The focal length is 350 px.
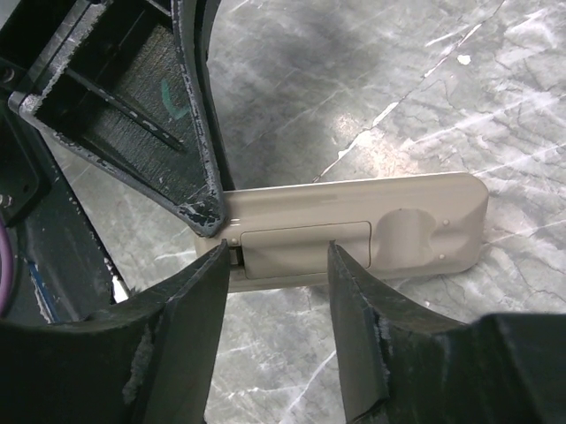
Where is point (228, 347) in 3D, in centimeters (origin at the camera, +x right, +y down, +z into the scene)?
(-3.7, 8.4, 21.2)

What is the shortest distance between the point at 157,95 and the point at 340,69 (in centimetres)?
12.3

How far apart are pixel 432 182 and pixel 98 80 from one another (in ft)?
0.474

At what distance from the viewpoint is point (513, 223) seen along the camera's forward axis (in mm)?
172

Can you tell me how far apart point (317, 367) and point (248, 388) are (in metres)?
0.044

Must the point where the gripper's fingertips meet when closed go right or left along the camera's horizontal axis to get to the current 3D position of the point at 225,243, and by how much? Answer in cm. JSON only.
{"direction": "left", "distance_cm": 2.1}

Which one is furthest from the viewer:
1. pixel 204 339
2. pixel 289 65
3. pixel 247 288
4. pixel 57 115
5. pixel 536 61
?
pixel 289 65

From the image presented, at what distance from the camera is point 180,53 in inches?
5.10

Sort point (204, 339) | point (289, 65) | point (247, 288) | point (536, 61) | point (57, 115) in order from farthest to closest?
1. point (289, 65)
2. point (536, 61)
3. point (247, 288)
4. point (57, 115)
5. point (204, 339)

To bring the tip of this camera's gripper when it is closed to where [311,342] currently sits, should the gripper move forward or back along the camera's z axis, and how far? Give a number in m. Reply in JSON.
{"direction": "forward", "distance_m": 0.047}

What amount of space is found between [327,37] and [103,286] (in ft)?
0.761

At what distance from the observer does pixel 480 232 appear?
0.157 meters

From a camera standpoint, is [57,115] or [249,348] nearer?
[57,115]

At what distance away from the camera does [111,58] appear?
135mm

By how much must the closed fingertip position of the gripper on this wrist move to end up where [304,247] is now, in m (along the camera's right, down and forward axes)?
(0.012, -0.002, 0.004)

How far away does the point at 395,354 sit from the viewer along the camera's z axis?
53 millimetres

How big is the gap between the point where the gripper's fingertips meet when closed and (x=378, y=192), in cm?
5.2

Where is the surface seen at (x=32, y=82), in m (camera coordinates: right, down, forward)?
(-0.089, -0.044, 0.120)

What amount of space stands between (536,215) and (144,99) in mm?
188

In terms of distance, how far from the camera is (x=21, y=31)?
0.117 m

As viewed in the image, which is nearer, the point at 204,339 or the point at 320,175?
the point at 204,339

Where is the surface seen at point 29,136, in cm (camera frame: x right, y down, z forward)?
(-22.8, -6.5, 30.3)

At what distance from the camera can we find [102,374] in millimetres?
56

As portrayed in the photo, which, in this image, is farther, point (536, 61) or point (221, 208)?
point (536, 61)

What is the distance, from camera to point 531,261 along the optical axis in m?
0.167

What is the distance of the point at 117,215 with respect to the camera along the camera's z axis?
0.259 meters

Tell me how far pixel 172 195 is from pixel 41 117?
2.10 inches
